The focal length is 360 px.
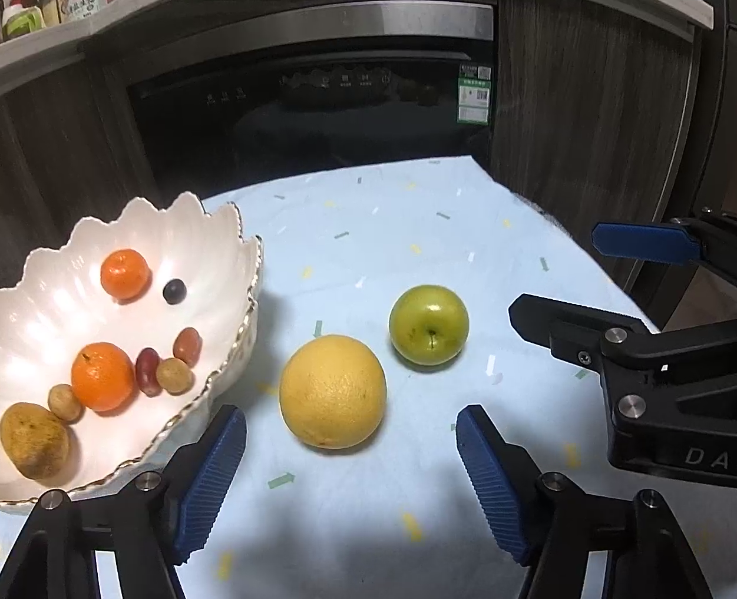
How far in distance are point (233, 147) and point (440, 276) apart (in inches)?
17.02

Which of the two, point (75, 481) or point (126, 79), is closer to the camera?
point (75, 481)

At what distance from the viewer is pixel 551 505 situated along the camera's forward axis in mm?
65

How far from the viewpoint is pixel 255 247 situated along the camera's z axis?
209mm

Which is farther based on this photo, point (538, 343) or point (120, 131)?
point (120, 131)

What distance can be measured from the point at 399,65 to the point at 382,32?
0.170 ft

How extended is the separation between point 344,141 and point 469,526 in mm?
499

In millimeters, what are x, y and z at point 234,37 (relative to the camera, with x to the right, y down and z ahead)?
(-182, -375, 390)

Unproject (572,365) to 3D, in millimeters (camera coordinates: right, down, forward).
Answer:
(133, 41, 206)

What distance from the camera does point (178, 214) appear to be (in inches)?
10.90

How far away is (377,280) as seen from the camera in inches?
11.01

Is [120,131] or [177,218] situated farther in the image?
[120,131]

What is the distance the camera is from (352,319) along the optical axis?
251 millimetres

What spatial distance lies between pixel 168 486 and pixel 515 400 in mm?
185

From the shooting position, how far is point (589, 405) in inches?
7.25

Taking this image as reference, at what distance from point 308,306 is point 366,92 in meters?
0.342

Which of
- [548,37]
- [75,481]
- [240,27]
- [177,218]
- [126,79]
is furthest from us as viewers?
[126,79]

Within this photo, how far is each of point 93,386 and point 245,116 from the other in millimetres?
458

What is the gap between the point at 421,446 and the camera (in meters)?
0.181

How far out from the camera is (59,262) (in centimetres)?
24.8

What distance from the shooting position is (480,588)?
12.1 centimetres

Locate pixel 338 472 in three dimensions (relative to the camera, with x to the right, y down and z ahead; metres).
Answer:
(-0.015, 0.089, 0.173)

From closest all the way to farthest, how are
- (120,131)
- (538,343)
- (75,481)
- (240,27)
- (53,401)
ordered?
1. (538,343)
2. (75,481)
3. (53,401)
4. (240,27)
5. (120,131)
